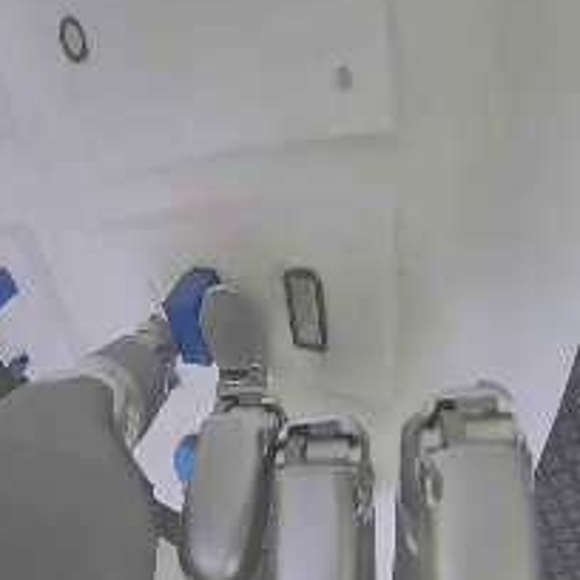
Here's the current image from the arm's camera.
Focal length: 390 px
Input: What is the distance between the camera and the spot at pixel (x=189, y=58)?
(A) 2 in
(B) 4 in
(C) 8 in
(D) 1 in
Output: (B) 4 in
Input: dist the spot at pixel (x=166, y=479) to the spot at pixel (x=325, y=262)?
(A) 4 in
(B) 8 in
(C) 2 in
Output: (B) 8 in
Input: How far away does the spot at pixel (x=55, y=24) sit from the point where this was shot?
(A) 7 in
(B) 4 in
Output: (B) 4 in
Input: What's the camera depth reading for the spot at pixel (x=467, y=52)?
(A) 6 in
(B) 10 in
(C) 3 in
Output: (C) 3 in
